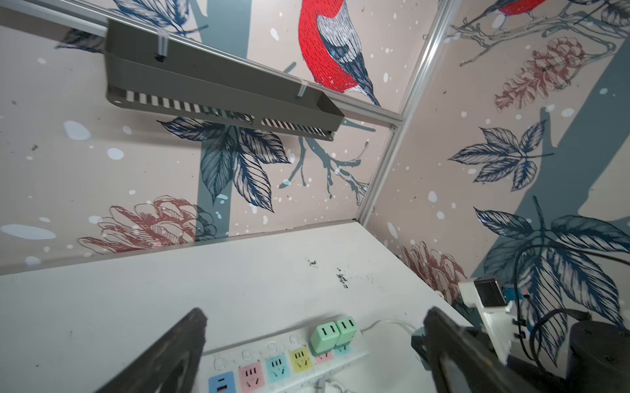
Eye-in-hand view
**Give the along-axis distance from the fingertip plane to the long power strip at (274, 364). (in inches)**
5.6 inches

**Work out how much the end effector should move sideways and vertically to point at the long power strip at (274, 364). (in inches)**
2.4 inches to the left; 12.1 inches down

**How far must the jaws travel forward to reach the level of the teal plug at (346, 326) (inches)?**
7.6 inches

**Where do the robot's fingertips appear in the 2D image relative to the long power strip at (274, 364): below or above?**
above

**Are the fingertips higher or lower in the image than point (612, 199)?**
lower

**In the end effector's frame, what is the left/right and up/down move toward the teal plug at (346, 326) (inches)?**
2.5 inches to the right; 11.7 inches down

